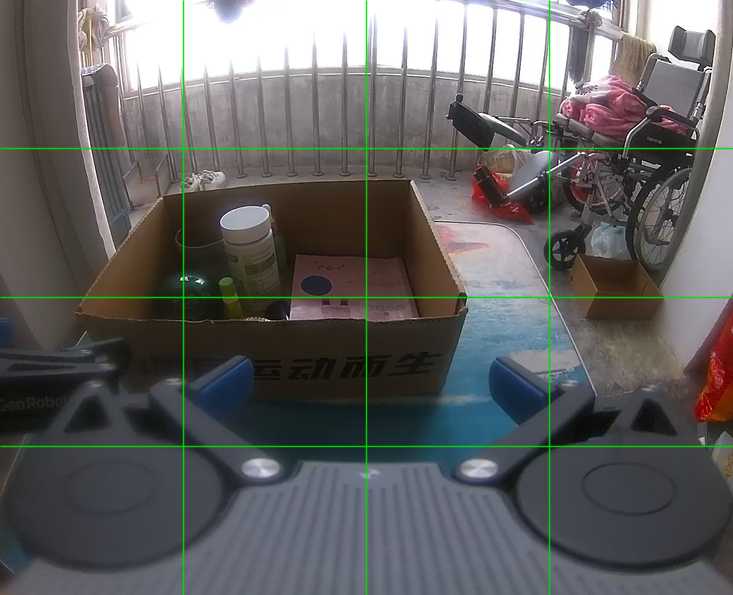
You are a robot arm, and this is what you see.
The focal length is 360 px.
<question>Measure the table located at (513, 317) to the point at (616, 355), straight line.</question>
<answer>86.2 cm.</answer>
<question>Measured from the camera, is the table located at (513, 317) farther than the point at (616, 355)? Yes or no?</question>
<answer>No.</answer>
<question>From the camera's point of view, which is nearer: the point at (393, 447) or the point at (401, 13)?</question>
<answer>The point at (393, 447).</answer>
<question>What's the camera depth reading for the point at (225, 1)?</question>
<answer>101.2 cm.</answer>
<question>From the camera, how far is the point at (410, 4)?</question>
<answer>139.2 cm.</answer>
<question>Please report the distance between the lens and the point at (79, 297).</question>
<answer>105.8 cm.</answer>
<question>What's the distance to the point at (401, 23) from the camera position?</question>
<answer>146.4 cm.</answer>
